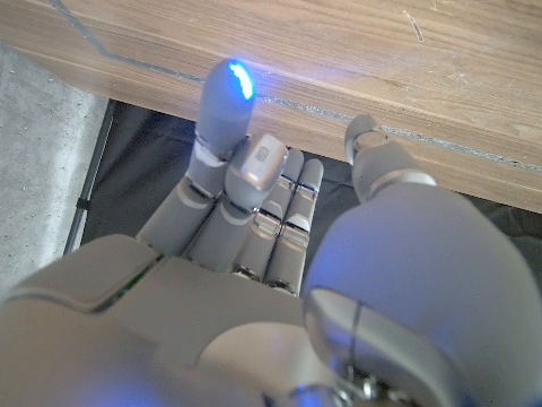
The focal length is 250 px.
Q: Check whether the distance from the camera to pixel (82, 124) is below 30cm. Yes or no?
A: No.
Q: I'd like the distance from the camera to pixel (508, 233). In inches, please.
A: 29.3in.
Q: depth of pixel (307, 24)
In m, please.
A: 0.230m.
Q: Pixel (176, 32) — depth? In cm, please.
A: 28.4cm.
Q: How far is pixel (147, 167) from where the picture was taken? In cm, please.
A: 66.4cm.
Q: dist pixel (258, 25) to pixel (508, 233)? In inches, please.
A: 34.7in.
